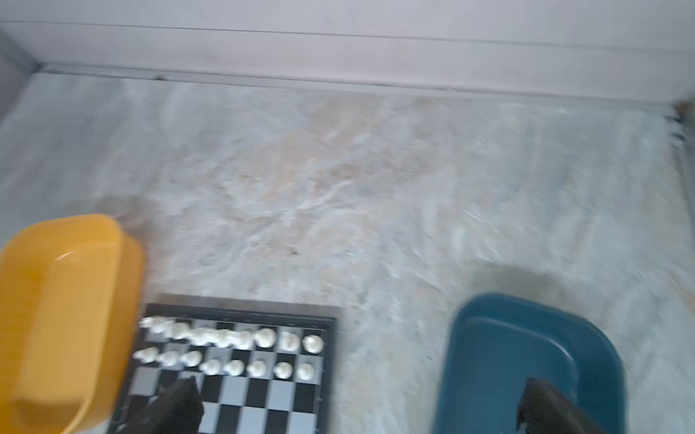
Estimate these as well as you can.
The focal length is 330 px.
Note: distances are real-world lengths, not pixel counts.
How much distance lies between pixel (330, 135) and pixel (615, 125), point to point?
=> Approx. 0.437 m
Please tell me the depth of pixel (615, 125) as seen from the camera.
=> Approx. 0.481 m
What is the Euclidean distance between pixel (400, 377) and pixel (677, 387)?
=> Approx. 0.306 m
